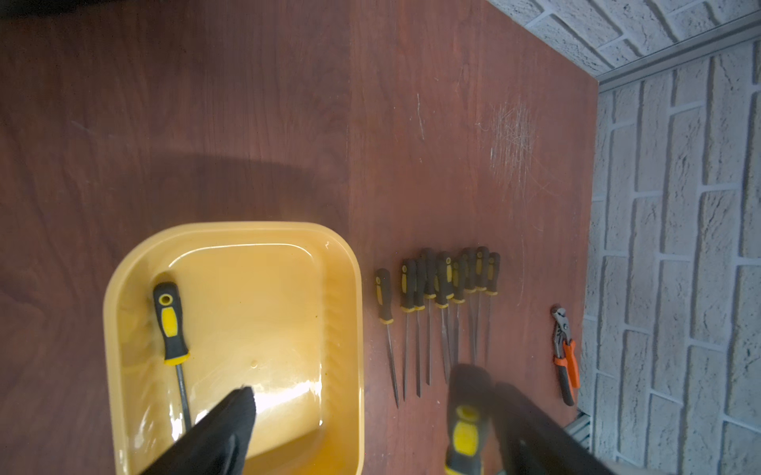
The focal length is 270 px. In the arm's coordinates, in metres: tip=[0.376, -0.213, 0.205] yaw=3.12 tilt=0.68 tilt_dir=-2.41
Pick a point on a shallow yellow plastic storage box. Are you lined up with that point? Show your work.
Shallow yellow plastic storage box: at (268, 279)
Where the gripper would land if it went straight down: (276, 294)
Error right in the image ≈ -0.007 m
Error up in the image ≈ 0.014 m
Image right, in the arm's axes = (cos(yaw), sin(yaw)) = (cos(3.12), sin(3.12)) = (-1.000, 0.022)
Image up, in the arm's axes = (-sin(yaw), cos(yaw)) = (-0.022, -1.000)
Move = error right × image right + error up × image up = -0.007 × (-1.000, 0.022) + 0.014 × (-0.022, -1.000) = (0.007, -0.014) m
Target = tip + move = (0.376, -0.213) + (0.007, -0.014) = (0.383, -0.227) m
Length of the move = √(0.007² + (-0.014)²) = 0.016 m
Lined up (within 0.02 m)? 0.016 < 0.02, so yes
